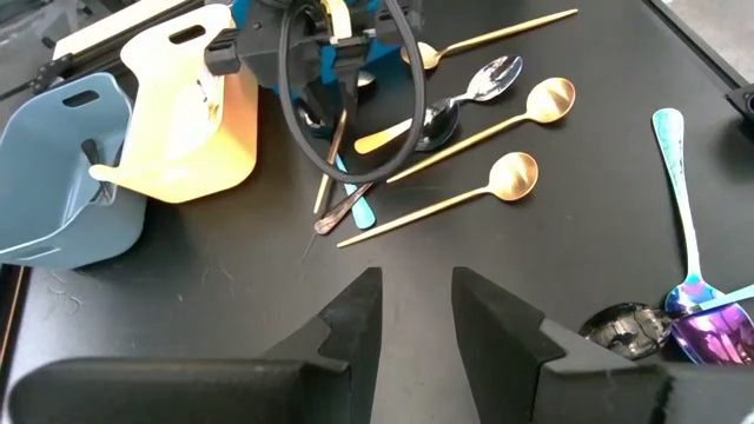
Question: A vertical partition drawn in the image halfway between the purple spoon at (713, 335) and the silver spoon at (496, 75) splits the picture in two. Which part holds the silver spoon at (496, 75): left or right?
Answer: left

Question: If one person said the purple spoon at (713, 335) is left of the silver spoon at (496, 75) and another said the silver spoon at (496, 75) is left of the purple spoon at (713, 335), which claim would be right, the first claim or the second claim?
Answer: the second claim

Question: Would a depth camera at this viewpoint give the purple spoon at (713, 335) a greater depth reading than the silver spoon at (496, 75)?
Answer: no

